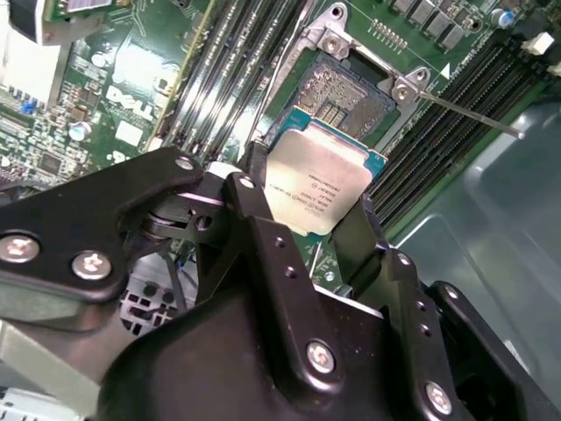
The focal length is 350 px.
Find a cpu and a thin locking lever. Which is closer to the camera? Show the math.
Cpu: pixel (321, 184), depth: about 14.5 cm
Thin locking lever: pixel (472, 114), depth: about 19.2 cm
Depths: 14.5 < 19.2
Closer: cpu
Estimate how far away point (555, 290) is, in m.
0.142
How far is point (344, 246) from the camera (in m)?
0.146
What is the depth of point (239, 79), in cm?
18.4
